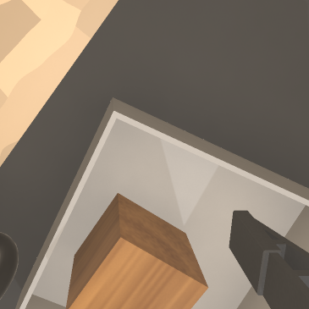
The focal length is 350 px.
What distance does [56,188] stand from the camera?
218 millimetres

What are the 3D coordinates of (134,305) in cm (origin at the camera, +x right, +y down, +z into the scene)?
(-1.1, 7.8, 18.3)

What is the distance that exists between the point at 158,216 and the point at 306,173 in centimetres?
9.7

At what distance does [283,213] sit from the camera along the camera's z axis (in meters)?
0.239

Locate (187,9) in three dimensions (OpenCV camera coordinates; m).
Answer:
(0.018, -0.082, 0.196)

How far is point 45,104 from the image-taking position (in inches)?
7.92

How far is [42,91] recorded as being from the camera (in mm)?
199

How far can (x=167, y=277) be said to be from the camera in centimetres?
18.0

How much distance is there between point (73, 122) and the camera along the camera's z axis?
0.207 m

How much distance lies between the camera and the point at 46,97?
20.0cm

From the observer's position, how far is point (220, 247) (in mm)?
242

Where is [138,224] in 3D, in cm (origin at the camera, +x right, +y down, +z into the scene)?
(-1.0, 3.9, 19.7)

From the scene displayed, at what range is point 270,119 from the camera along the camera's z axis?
0.729 feet

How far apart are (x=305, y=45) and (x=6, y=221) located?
0.700 feet
